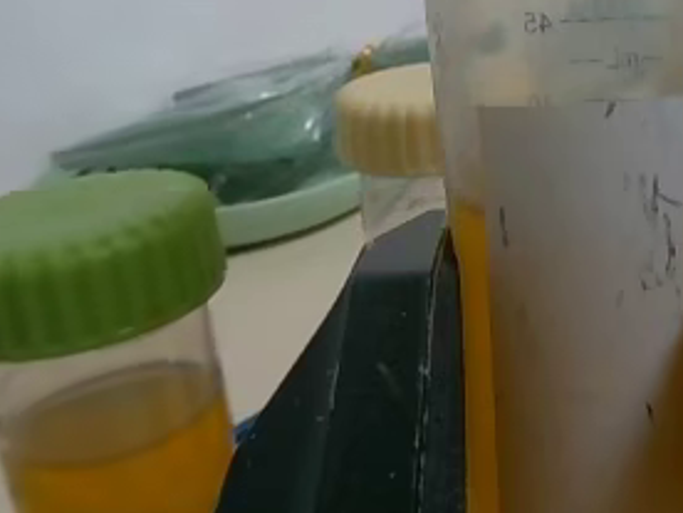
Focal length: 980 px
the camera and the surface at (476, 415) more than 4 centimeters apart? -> Yes
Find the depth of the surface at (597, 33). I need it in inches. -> Roughly 3.1 inches
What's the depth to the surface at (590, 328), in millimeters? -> Roughly 83 millimeters
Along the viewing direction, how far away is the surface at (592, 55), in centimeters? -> Roughly 7.9 centimeters
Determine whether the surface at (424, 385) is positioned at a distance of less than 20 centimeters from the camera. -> Yes
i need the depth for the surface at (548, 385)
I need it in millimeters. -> Roughly 86 millimeters
